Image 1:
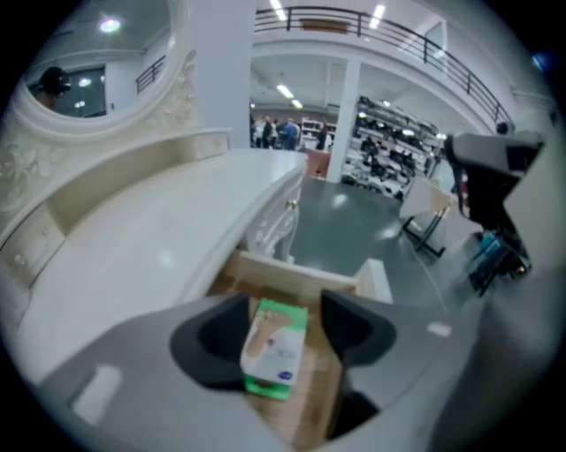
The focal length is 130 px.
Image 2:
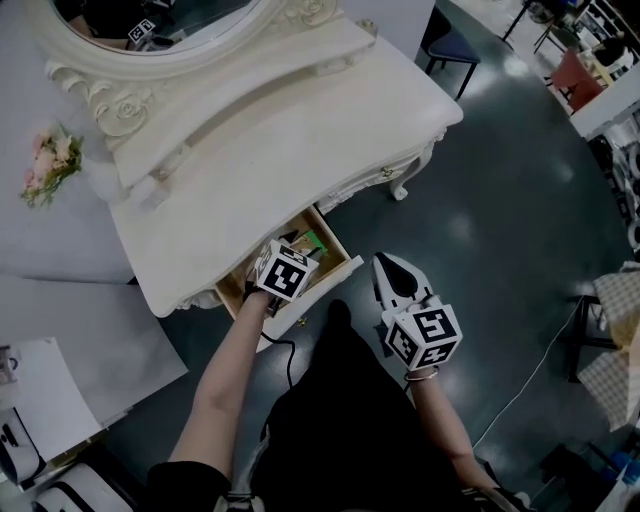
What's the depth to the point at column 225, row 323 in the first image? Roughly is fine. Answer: 0.06 m
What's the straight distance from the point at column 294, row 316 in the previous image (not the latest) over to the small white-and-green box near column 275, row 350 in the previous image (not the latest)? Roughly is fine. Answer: 0.05 m
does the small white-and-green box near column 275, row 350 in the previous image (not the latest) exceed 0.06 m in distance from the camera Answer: Yes
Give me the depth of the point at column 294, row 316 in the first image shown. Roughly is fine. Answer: 0.17 m
